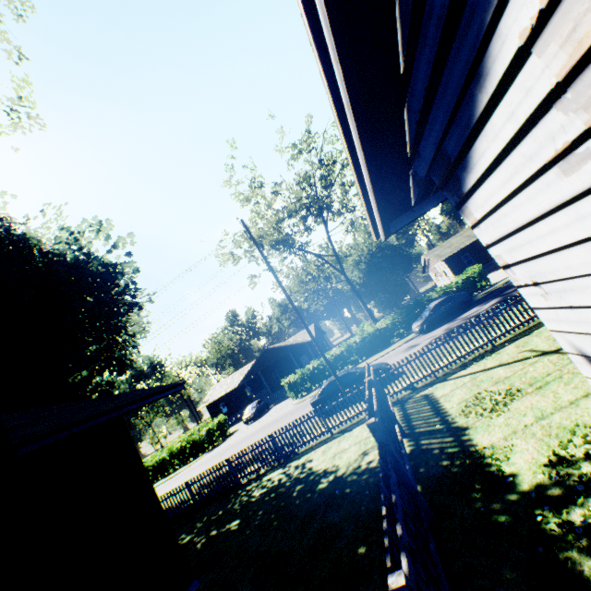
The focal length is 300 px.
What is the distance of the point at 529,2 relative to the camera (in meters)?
1.26

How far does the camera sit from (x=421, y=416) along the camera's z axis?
373 inches

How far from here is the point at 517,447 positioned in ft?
18.7

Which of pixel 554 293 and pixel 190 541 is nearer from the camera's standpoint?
pixel 554 293

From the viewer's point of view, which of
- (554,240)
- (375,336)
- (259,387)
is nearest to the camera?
(554,240)

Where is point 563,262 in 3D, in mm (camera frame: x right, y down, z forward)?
(1817, -222, 2002)

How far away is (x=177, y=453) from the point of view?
32.0m

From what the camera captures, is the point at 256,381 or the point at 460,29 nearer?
the point at 460,29

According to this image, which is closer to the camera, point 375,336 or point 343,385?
point 343,385

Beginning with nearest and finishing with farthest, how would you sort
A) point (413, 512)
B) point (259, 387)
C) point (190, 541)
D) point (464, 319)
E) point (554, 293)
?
point (554, 293), point (413, 512), point (190, 541), point (464, 319), point (259, 387)

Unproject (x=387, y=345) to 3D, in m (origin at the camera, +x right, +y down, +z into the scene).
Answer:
(8.58, 4.70, 27.61)

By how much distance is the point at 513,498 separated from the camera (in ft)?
15.4

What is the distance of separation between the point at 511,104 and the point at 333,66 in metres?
1.21

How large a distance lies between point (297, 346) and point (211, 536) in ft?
94.3

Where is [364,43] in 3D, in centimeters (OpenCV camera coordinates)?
(49, -181, 212)

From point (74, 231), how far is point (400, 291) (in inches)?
2440

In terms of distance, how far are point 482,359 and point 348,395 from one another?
17.6ft

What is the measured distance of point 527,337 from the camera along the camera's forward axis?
1053 cm

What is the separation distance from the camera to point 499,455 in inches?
227

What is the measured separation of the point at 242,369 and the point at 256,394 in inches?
383

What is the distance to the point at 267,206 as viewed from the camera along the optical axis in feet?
95.5

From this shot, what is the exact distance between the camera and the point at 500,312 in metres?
11.8

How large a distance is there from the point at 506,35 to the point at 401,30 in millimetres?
953
